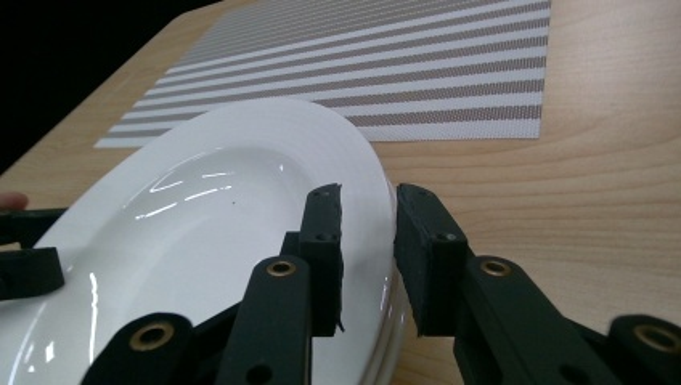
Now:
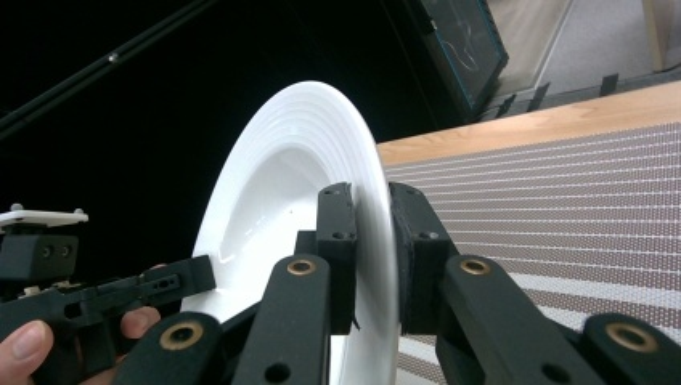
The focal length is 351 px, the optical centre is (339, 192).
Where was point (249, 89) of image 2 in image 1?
out of view
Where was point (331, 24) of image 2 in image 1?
out of view
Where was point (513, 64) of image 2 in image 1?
out of view
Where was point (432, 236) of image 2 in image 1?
on the gripper
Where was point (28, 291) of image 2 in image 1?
out of view
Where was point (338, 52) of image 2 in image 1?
out of view
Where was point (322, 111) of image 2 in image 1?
moved
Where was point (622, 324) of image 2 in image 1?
on the gripper
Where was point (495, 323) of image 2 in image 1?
on the gripper
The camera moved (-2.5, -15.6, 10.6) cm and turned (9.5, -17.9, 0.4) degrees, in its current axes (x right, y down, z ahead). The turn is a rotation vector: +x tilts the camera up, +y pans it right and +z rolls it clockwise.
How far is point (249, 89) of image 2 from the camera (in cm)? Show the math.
In image 1: out of view, so can't triangulate
Depth by eye ≈ 129.8 cm
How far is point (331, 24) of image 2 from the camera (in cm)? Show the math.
In image 1: out of view, so can't triangulate
Depth by eye ≈ 131.2 cm
